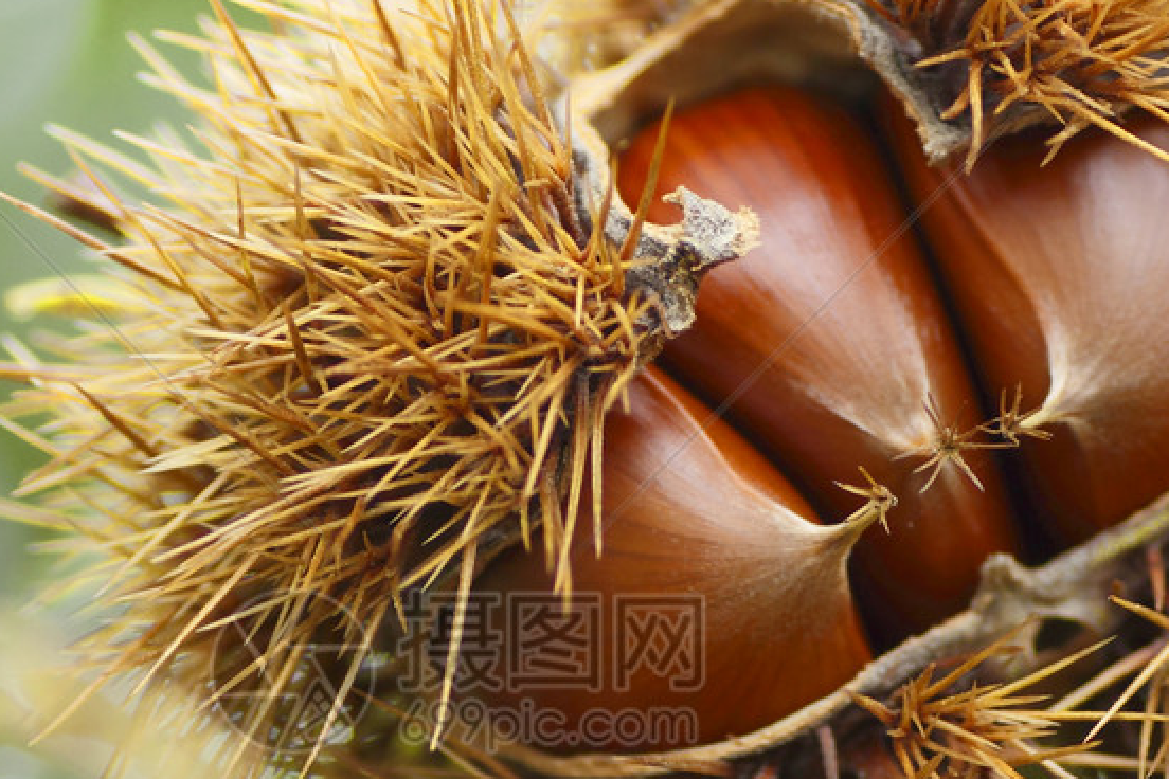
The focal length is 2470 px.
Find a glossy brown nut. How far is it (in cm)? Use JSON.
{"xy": [835, 337], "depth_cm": 12.4}
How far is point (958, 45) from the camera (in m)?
0.128
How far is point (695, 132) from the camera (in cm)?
13.1
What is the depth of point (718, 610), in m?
0.121
